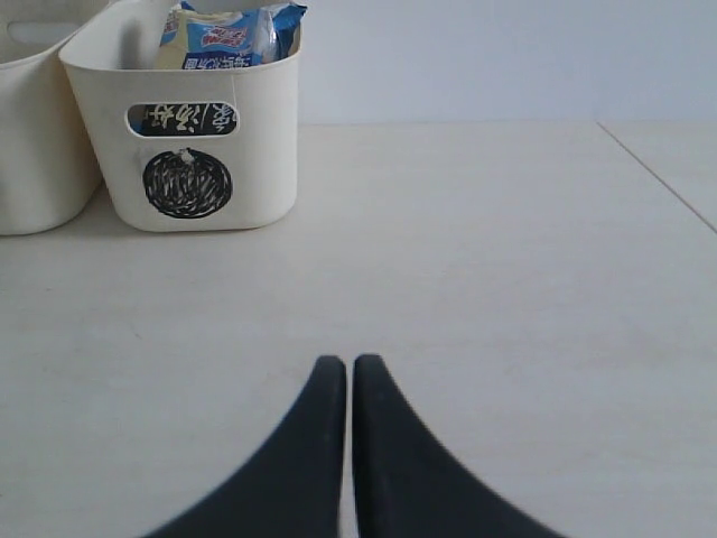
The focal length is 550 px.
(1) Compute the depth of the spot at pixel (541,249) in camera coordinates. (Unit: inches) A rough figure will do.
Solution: 18 inches from the camera.
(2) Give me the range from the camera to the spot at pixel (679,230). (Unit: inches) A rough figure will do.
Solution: 19 inches from the camera.
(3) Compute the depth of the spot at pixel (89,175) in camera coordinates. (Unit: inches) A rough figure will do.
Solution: Somewhere near 19 inches.
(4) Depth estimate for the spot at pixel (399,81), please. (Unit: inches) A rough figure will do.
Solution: Looks like 25 inches.
